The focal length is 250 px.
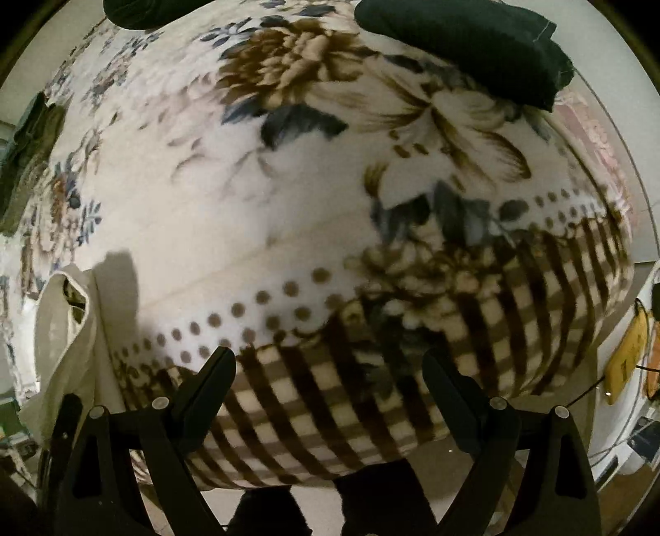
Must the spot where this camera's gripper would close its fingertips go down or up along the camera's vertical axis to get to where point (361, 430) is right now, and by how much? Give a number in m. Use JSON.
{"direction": "down", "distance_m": 0.081}

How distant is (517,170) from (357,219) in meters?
0.15

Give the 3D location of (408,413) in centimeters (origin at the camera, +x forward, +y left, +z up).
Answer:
(16.4, -5.8, -10.2)

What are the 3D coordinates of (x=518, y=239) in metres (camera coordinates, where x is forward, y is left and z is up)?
(0.159, -0.149, 0.029)

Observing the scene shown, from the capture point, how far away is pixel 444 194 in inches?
6.67

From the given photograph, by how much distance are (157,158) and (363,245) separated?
227 mm

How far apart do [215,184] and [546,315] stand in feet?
0.96

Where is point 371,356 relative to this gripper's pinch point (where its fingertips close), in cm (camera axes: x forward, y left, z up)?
(3.9, -2.8, -1.9)

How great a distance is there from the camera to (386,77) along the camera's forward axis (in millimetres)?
180

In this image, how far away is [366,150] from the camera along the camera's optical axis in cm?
17.7

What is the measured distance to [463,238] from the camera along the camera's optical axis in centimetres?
16.6

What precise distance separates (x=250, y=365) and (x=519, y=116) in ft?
1.13

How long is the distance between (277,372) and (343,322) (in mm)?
62

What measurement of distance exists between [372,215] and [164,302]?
0.19 meters

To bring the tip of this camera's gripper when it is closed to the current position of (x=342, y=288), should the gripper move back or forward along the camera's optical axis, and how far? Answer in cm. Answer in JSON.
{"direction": "forward", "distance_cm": 4.5}

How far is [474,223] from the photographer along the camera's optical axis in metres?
0.17

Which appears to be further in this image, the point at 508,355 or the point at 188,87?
the point at 188,87

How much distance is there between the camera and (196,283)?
18.6cm

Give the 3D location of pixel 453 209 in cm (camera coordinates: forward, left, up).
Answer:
(16.8, -9.2, 5.0)

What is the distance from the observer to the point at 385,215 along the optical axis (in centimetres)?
17.4

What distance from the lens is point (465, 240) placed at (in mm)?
166

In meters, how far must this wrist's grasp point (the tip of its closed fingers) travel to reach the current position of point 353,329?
0.04

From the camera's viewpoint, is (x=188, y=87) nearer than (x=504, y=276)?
No

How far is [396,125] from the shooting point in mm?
176
